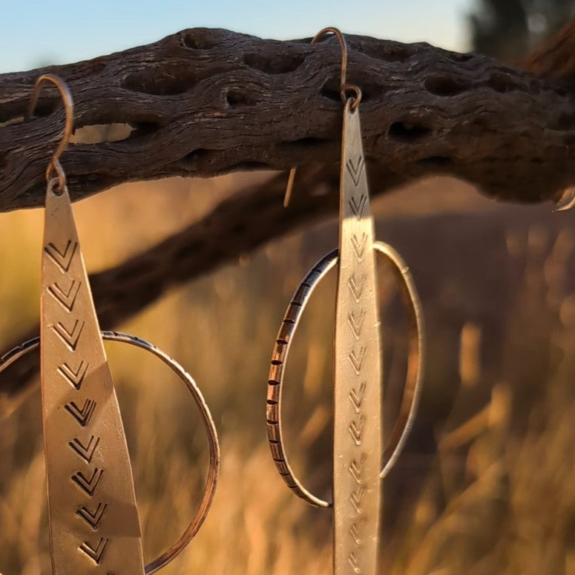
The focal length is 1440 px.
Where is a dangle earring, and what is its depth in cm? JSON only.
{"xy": [92, 524], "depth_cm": 17.5}
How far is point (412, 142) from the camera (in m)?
0.207
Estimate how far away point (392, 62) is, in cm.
20.0
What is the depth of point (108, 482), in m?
0.174
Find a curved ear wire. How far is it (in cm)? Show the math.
Location: (341, 92)
Edges: (286, 207), (343, 34)
Size in the image = √((343 - 286)² + (207 - 34)²) = 182 px
True size ≈ 2.4 cm
Depth = focal length · true size / size in the image = 1440 · 2.4 / 182 = 19.0 cm
